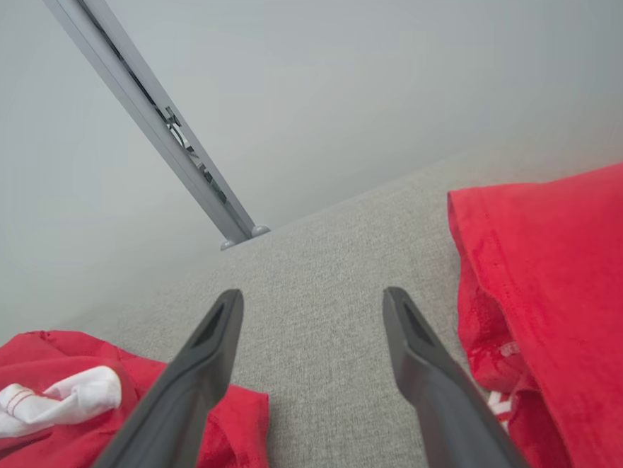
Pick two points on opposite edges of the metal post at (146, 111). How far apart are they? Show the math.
Physical size ≈ 7.1 cm
Edges: (134, 120), (168, 96)
Size in the image = √((168 - 134)² + (120 - 96)²) = 42 px
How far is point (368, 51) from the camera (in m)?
0.512
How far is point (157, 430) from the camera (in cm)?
6.4
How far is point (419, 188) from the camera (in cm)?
32.3
